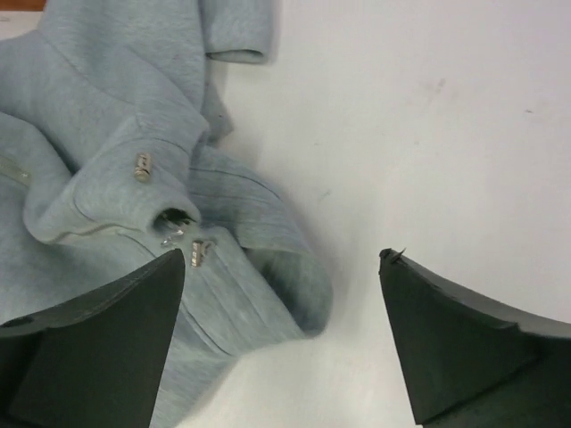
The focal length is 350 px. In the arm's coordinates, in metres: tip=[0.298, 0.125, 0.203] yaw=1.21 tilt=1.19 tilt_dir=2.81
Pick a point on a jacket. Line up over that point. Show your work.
Jacket: at (107, 107)
Where the gripper would land: (297, 287)
Error right in the image ≈ -0.166 m
Error up in the image ≈ 0.156 m
Image right, in the arm's axes = (cos(yaw), sin(yaw)) = (cos(1.21), sin(1.21)) = (0.353, 0.936)
Image up, in the arm's axes = (-sin(yaw), cos(yaw)) = (-0.936, 0.353)
Move = error right * image right + error up * image up = -0.166 * (0.353, 0.936) + 0.156 * (-0.936, 0.353) = (-0.205, -0.100) m
New position = tip + move = (0.298, 0.125) + (-0.205, -0.100) = (0.093, 0.025) m
Distance to move = sqrt((-0.205)^2 + (-0.100)^2) = 0.228 m
Already lined up (within 0.02 m)? 0.228 >= 0.02, so no
